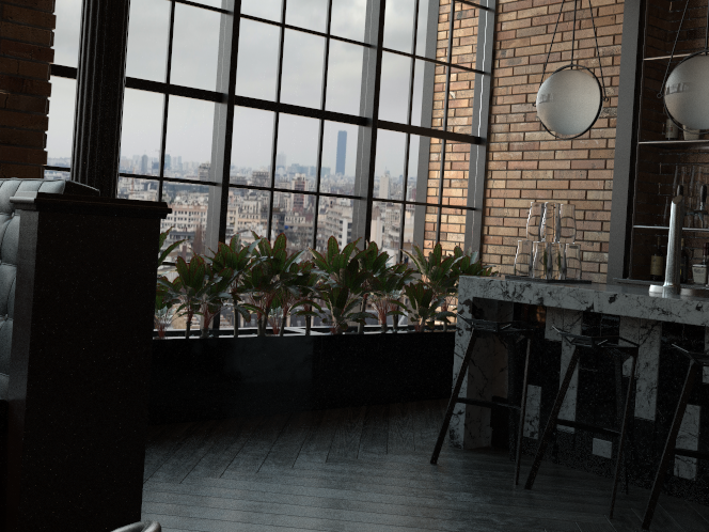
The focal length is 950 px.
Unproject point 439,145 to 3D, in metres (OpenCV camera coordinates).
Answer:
(0.64, -0.91, 7.18)

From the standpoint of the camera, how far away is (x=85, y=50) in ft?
12.7

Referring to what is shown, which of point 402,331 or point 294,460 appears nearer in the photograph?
point 294,460

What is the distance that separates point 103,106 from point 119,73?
0.53 feet

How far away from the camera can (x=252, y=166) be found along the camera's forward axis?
602 cm

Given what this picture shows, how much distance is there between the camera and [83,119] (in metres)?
3.86

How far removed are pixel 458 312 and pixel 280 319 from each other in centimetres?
160

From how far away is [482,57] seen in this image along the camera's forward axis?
7440 millimetres

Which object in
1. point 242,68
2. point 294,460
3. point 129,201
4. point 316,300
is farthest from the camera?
point 316,300

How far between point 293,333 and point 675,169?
9.22 ft

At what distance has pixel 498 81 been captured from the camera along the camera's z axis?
7.39 meters

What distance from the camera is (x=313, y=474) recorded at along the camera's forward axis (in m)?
4.28

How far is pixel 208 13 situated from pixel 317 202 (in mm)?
1463

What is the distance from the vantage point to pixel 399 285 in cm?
654

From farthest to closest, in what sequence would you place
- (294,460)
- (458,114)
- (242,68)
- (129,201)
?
1. (458,114)
2. (242,68)
3. (294,460)
4. (129,201)

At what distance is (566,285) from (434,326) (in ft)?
5.33

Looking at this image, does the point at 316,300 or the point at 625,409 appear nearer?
the point at 625,409

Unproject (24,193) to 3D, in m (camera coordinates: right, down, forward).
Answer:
(-1.02, -0.22, 2.88)

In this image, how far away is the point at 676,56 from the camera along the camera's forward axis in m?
6.33

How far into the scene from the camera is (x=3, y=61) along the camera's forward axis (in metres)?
4.68

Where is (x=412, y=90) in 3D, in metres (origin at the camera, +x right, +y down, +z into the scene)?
(0.43, -1.29, 6.93)

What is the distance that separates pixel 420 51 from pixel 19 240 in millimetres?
4585

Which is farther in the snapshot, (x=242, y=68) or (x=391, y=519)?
(x=242, y=68)
